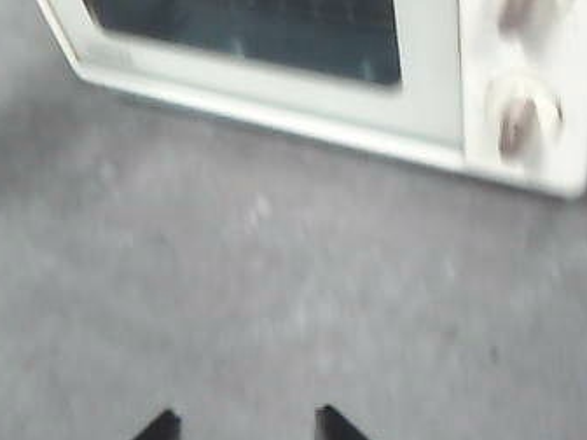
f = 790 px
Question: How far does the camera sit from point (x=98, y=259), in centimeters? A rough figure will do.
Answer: approximately 50cm

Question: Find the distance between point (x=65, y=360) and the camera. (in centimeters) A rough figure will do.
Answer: approximately 45cm

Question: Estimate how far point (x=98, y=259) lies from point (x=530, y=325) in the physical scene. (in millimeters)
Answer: approximately 261mm

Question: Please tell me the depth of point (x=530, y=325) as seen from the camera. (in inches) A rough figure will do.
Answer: approximately 16in

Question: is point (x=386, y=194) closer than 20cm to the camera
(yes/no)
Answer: no

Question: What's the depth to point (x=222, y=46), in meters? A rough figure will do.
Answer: approximately 0.48m

